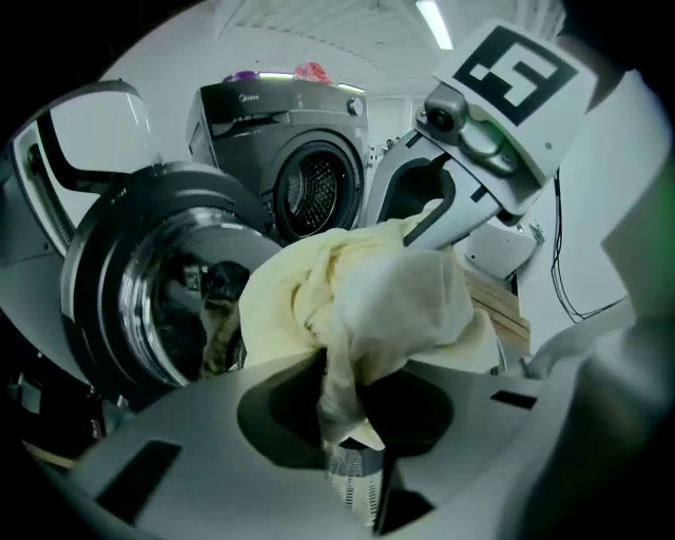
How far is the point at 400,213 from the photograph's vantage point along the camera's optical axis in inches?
5.39

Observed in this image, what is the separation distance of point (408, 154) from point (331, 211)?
2.216ft

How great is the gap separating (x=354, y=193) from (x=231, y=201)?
0.546 m

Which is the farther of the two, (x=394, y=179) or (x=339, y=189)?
(x=339, y=189)

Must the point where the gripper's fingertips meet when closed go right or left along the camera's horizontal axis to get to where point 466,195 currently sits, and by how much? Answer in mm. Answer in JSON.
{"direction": "right", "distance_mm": 76}

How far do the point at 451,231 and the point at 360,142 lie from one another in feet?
2.119

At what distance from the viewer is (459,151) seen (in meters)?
0.077

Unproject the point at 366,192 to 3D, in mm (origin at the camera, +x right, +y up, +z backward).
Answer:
(135, 382, -723)

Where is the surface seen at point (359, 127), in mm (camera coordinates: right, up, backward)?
(77, 544, -479)

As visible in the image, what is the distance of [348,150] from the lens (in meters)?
0.505

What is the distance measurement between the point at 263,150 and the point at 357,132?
381 mm

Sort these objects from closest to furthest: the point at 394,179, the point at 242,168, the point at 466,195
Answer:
the point at 466,195 < the point at 394,179 < the point at 242,168

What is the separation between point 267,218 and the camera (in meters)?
0.353

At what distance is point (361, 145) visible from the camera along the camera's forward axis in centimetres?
53.6

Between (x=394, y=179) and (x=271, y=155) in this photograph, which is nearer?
(x=394, y=179)

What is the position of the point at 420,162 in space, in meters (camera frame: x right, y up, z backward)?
(0.062, 0.083, -0.101)

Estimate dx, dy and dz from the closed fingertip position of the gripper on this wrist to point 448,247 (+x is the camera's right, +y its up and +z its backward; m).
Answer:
(0.068, 0.070, 0.013)

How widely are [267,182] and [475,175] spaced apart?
1.433 feet

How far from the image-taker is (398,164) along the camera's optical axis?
11.1cm

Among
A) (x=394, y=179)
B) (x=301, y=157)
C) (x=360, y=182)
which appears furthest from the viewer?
(x=360, y=182)

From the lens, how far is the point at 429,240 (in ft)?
0.322

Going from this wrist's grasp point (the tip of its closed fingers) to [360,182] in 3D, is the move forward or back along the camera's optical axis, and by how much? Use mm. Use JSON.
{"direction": "forward", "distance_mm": 545}

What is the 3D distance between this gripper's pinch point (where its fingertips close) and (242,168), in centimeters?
42.3

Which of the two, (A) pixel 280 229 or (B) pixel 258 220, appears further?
(A) pixel 280 229

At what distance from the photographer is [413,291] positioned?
8.4 centimetres

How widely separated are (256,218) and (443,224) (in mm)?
345

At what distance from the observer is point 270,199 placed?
399 millimetres
